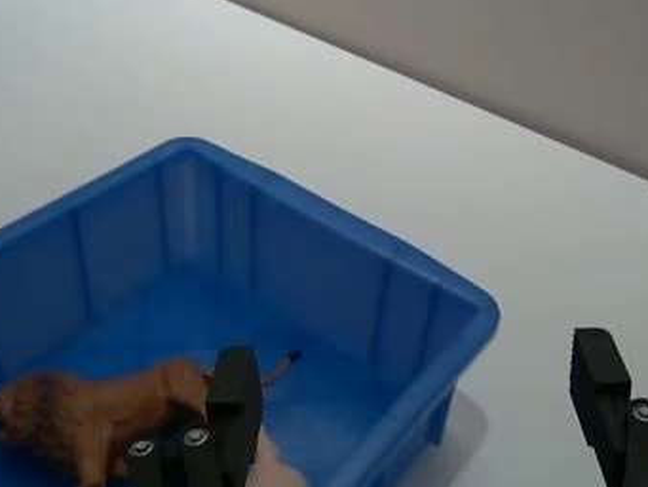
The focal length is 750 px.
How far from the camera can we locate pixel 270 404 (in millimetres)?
337

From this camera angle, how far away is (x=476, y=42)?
52.7 cm

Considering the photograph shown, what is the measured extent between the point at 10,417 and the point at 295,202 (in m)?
0.137

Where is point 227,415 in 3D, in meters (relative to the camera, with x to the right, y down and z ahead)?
(-0.020, 0.036, 0.163)

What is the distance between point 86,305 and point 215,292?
0.201 ft

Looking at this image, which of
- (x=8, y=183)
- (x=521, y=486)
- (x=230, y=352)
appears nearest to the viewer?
(x=230, y=352)

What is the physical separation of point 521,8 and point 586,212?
0.148m

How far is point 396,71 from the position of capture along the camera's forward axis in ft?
1.916

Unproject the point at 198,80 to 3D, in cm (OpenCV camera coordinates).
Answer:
(-9.0, -11.8, 54.1)

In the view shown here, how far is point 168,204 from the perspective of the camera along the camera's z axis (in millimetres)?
368

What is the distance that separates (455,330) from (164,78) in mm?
327

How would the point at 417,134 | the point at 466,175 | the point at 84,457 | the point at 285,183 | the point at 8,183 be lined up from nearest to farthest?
the point at 84,457
the point at 285,183
the point at 8,183
the point at 466,175
the point at 417,134

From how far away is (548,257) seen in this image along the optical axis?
42.3cm

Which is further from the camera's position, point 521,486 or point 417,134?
point 417,134

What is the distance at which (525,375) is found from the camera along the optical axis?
0.357 m

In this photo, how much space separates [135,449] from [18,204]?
312mm

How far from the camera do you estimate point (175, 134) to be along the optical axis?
0.490m

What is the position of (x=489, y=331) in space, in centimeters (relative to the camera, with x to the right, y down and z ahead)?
(6.3, 3.3, 28.4)

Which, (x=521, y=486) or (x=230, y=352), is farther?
(x=521, y=486)

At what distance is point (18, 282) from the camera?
314 millimetres

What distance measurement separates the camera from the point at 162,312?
1.217 ft

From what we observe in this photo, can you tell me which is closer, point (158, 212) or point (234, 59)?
point (158, 212)

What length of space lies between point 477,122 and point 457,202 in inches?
3.85
